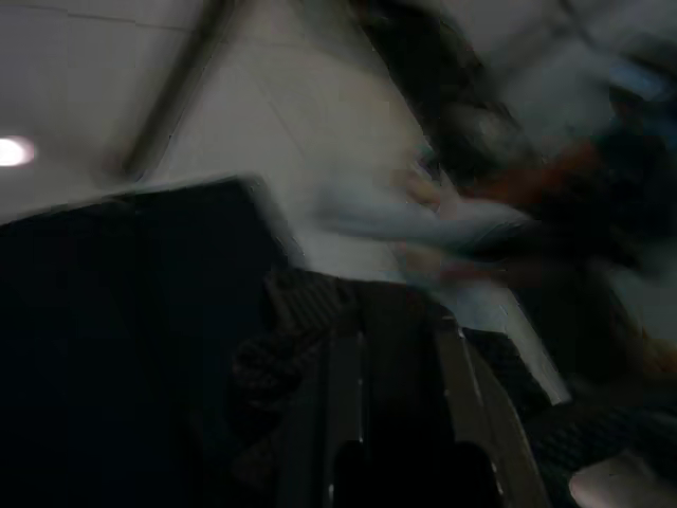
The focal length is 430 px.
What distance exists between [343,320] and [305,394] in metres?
0.02

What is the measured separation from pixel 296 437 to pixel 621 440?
85 millimetres

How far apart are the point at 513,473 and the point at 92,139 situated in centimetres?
94.0

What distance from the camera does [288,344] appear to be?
0.11m

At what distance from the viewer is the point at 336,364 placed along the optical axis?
0.268 feet

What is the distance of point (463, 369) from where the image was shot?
0.271ft

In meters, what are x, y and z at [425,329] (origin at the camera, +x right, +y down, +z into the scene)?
(0.018, 0.017, 0.094)

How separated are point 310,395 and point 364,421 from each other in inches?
0.51

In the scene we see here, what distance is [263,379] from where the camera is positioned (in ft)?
0.35

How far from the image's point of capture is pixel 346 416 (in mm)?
71

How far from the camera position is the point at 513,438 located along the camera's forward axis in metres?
0.07

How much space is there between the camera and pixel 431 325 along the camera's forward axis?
9.3 centimetres

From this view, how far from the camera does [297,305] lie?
12.5 cm

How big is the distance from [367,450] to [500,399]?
0.088 feet

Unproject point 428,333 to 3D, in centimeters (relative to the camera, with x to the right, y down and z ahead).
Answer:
(1.8, 1.8, 9.1)

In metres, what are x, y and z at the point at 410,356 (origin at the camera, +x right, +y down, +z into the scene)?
(0.014, 0.022, 0.091)

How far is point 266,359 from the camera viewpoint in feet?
0.36
